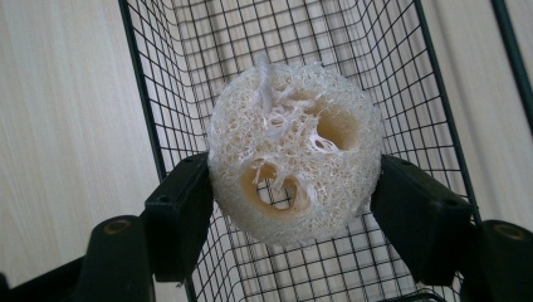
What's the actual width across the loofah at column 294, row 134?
5.4 centimetres
